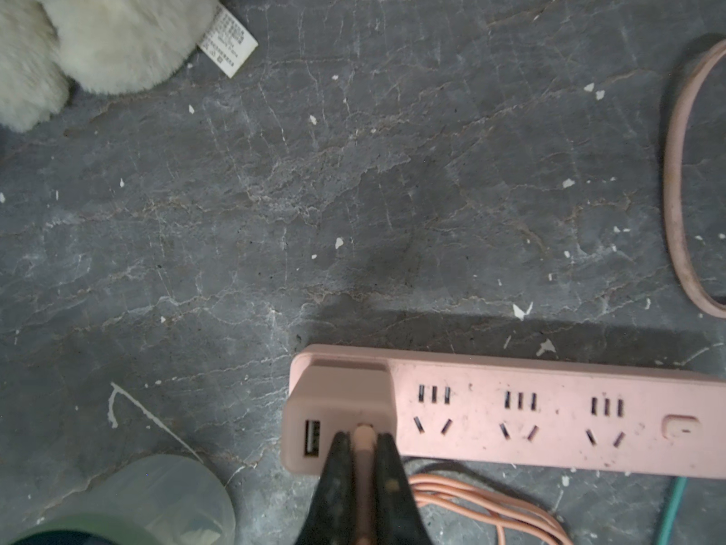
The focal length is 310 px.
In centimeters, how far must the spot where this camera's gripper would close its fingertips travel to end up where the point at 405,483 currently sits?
2.5

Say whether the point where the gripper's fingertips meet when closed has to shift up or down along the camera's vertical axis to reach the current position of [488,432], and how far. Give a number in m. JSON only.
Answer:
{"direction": "down", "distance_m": 0.023}

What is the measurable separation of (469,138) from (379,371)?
5.33 inches

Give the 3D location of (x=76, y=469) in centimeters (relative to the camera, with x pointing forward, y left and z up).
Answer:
(18.1, 16.8, -10.8)

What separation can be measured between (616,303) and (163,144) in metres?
0.28

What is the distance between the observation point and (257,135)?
181mm

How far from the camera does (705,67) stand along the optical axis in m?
0.17

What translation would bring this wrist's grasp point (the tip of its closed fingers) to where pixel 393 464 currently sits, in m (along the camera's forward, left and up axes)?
(-0.018, -0.005, 0.005)

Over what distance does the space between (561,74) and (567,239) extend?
9.2 centimetres

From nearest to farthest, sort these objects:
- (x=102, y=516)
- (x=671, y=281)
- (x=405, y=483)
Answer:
(x=405, y=483) < (x=102, y=516) < (x=671, y=281)

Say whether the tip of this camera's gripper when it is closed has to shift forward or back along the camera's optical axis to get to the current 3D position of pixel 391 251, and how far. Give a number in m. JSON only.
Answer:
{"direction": "forward", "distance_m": 0.085}

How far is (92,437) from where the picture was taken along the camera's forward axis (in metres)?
0.18

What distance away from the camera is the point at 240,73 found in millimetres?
181

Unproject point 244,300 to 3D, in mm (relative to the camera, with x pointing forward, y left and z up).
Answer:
(180, 69, -15)

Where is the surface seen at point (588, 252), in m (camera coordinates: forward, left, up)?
(0.178, -0.134, 0.011)

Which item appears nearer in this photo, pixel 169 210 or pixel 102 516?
pixel 102 516

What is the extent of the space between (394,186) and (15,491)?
27.8 cm

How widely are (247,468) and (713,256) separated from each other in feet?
0.98

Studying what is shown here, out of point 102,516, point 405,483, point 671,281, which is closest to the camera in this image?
point 405,483

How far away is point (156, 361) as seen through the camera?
0.593ft

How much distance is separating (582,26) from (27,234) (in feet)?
1.14

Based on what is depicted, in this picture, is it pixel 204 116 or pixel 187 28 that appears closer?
pixel 187 28

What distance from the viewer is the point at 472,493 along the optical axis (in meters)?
0.17

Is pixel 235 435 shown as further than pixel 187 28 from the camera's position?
Yes

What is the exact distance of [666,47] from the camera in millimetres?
179

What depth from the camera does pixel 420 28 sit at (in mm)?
181

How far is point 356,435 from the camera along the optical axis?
0.301 ft
